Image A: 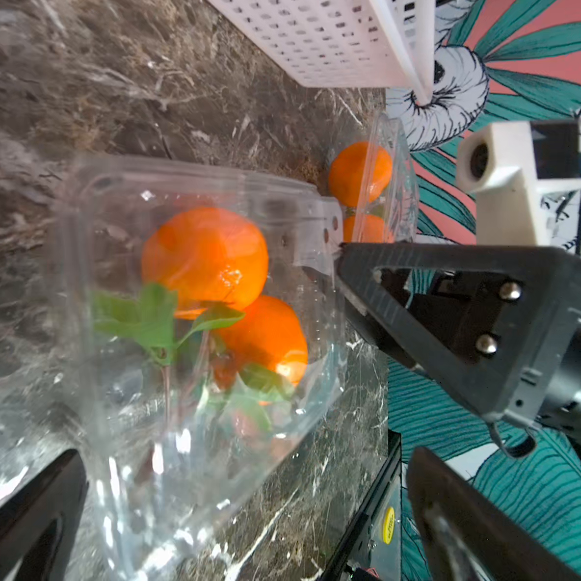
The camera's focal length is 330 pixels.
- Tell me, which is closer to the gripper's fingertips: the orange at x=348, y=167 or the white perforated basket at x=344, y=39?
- the white perforated basket
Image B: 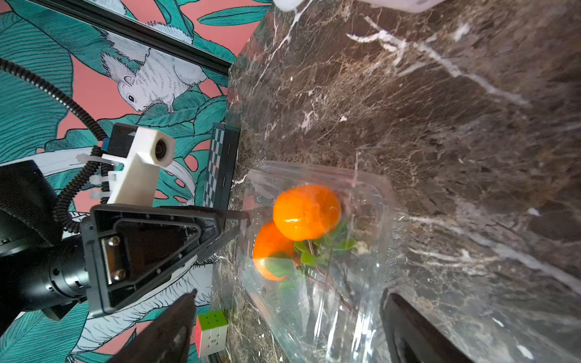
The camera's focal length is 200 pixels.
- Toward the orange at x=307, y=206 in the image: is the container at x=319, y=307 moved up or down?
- up
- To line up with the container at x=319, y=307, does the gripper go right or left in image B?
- right
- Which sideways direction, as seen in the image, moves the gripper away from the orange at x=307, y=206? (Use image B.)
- left
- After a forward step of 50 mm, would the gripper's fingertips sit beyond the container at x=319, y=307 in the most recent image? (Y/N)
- N
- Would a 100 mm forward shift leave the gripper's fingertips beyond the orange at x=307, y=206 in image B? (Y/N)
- Y
